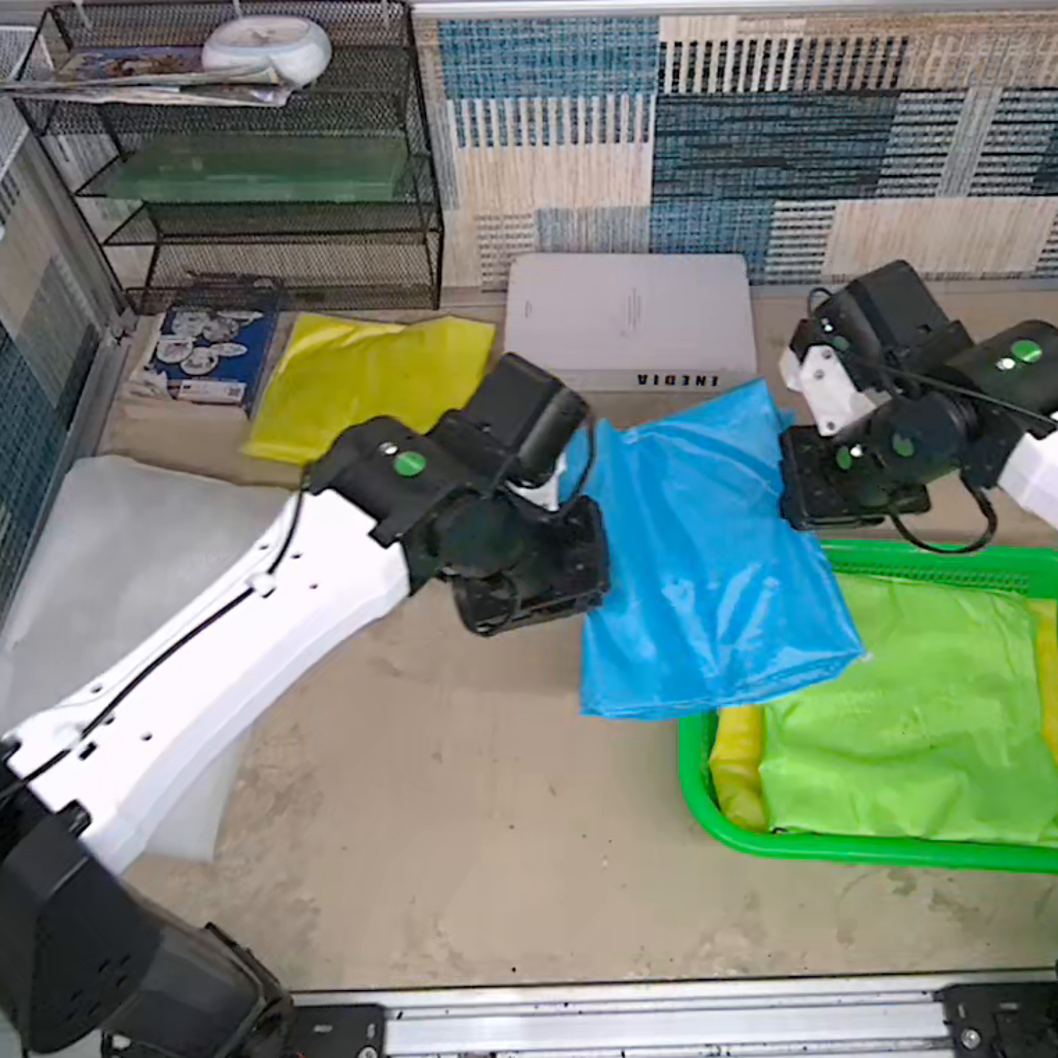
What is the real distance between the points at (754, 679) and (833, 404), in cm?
20.5
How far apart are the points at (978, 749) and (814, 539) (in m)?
0.24
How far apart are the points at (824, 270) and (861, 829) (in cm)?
67.0
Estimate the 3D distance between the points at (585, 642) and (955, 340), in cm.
32.2
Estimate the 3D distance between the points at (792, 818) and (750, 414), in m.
0.30
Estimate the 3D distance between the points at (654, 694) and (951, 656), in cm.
30.9
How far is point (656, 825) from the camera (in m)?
0.84
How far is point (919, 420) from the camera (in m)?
0.56
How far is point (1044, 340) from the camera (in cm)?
55.7
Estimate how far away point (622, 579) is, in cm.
76.9
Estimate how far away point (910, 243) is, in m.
1.23
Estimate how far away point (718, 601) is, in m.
0.78
